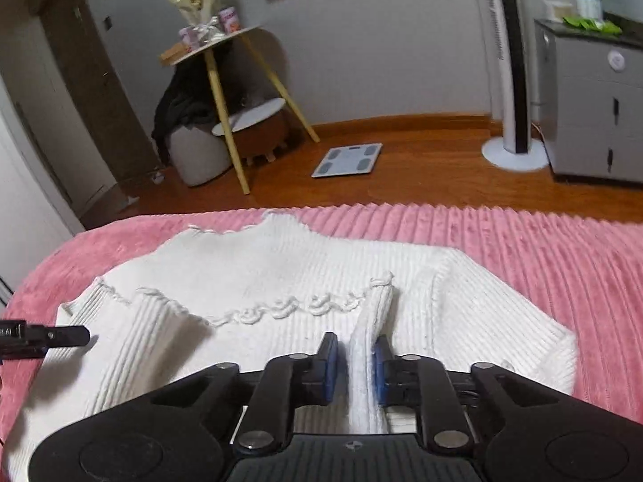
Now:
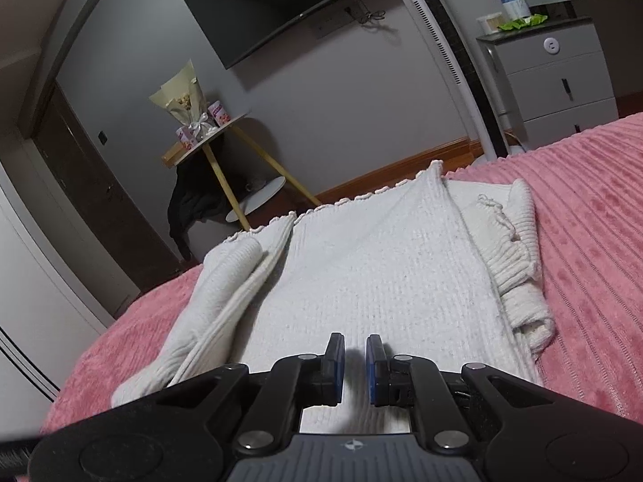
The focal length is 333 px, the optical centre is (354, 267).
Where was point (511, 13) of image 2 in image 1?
[582, 9]
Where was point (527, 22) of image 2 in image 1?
[598, 27]
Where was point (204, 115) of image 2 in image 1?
[215, 19]
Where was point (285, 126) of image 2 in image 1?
[300, 47]
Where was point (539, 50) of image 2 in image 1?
[602, 60]
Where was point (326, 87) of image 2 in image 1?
[355, 18]
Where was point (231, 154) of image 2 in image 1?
[234, 64]
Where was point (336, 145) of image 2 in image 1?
[348, 80]
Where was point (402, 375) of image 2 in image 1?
on the gripper
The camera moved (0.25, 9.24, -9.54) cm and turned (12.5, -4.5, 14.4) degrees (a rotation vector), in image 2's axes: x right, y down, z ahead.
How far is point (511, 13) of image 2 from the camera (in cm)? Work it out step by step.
Match in image 1: (582, 9)
Lens distortion: too large to triangulate
Depth by eye ≈ 91.7 cm
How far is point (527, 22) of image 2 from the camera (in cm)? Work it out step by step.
Match in image 1: (598, 27)
Lens distortion: too large to triangulate
Depth by eye ≈ 80.3 cm
